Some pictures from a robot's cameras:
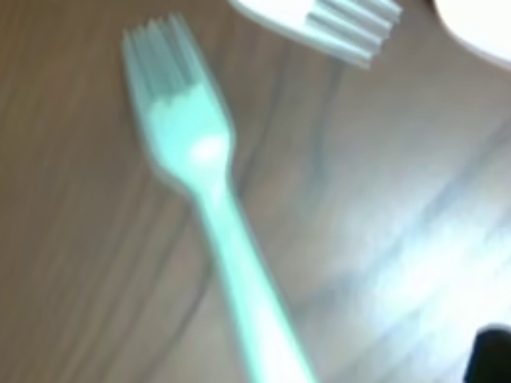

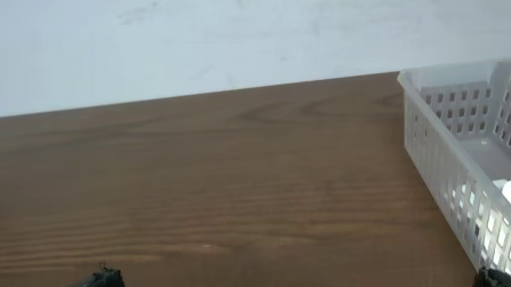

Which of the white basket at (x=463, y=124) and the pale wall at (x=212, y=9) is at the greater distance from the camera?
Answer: the pale wall
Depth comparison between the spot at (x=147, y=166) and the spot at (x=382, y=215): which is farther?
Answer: the spot at (x=147, y=166)
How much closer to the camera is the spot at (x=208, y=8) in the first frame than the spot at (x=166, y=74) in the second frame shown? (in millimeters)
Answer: 409 millimeters
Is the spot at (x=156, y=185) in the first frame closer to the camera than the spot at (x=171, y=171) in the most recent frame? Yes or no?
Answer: yes
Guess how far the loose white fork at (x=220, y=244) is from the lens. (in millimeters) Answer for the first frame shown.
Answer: 224 millimeters
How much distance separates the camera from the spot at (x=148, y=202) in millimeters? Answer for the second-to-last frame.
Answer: 216 millimeters
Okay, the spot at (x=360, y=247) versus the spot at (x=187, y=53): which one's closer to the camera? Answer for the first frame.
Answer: the spot at (x=187, y=53)
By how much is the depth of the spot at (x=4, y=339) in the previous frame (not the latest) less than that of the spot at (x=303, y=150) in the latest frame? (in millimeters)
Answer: 214 millimeters
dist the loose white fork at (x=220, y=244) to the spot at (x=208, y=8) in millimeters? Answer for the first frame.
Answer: 81 millimeters
